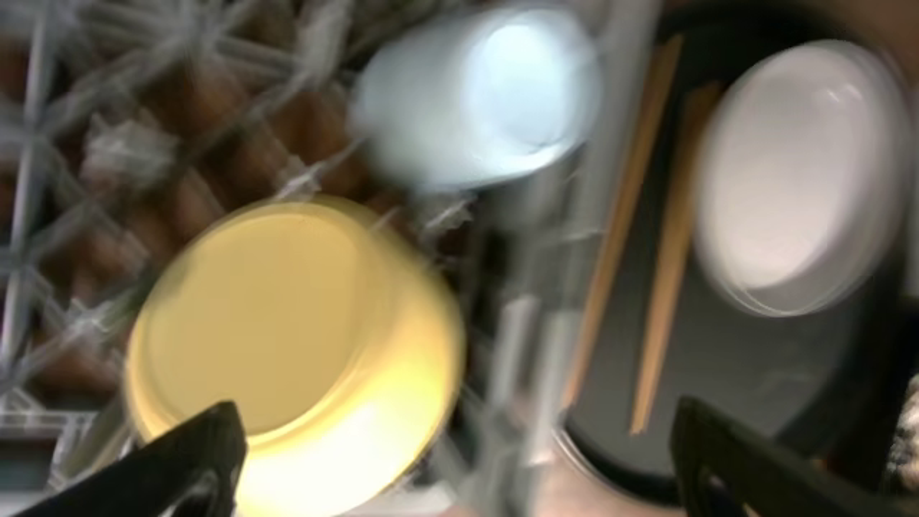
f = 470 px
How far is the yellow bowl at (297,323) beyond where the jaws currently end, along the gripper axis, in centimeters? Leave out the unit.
5.4
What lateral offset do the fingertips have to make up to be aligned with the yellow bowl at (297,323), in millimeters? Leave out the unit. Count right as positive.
-51
